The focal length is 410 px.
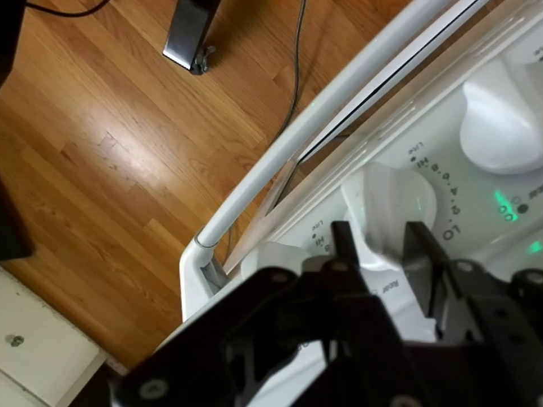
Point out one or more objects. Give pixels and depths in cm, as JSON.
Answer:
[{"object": "wood floor", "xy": [94, 159], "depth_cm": 132.7}, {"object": "oven door handle", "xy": [275, 159], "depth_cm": 29.5}, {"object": "green light", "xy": [501, 199], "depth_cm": 15.9}]

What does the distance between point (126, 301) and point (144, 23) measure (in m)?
0.96

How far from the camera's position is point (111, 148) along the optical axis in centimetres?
129.4

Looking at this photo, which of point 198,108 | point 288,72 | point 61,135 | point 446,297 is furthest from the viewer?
point 61,135

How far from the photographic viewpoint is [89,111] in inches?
49.53

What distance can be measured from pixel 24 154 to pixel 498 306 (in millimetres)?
1548

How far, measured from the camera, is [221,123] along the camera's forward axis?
3.836 ft

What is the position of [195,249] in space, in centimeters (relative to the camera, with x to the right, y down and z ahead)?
(-6.1, 3.7, 34.0)

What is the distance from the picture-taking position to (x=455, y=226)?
0.17 meters

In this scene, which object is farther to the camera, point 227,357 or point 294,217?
point 294,217

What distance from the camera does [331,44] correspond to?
1.01 meters

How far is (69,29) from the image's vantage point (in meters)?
1.17

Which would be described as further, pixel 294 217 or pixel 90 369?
pixel 90 369

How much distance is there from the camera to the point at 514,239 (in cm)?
14.9

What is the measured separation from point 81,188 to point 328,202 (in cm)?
130.8

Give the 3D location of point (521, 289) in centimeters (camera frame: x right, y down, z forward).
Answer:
(7.0, 2.4, 11.2)

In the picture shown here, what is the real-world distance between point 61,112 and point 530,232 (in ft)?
4.50

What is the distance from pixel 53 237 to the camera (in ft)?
4.94
